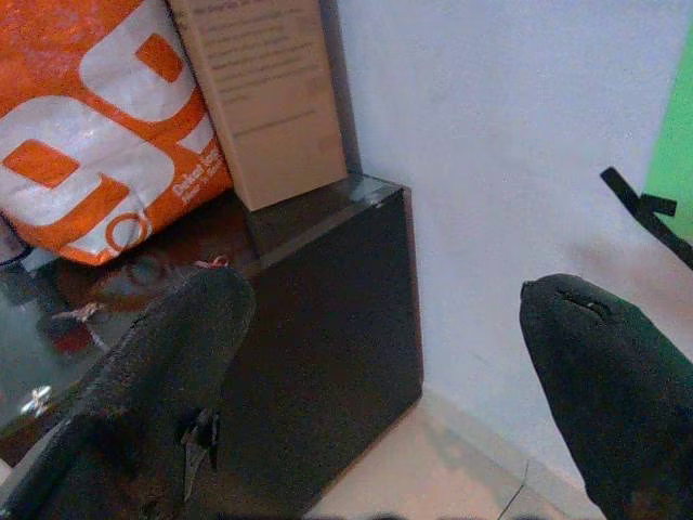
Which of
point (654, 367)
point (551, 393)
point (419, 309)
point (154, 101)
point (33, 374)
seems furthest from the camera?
point (419, 309)

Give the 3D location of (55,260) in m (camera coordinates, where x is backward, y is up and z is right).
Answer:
(-0.643, 0.000, -0.430)

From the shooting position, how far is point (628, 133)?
16.37 inches

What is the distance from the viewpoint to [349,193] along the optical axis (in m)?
0.675

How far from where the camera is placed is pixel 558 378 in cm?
8.6

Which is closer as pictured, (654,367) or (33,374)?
(654,367)

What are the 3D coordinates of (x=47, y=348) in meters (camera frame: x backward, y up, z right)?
(-0.481, -0.096, -0.331)

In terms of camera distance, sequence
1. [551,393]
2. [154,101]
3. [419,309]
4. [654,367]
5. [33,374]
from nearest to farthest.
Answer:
1. [654,367]
2. [551,393]
3. [33,374]
4. [154,101]
5. [419,309]

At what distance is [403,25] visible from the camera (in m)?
0.546

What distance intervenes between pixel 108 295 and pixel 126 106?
0.238 m

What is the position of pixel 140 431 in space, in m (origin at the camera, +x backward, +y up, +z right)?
(-0.061, -0.024, -0.029)

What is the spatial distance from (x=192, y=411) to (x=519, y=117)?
507 millimetres

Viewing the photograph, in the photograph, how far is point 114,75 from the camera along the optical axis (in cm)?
53.3

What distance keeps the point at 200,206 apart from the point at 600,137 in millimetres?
558

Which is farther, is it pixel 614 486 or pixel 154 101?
pixel 154 101

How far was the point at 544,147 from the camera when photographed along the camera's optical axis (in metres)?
0.487

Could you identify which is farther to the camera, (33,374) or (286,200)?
(286,200)

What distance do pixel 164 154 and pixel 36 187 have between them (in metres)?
0.155

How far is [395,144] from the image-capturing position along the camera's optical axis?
65.9 centimetres

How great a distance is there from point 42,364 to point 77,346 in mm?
35

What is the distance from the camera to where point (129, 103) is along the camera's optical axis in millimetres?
553

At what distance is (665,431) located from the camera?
6.2 centimetres

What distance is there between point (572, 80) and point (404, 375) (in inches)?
23.94
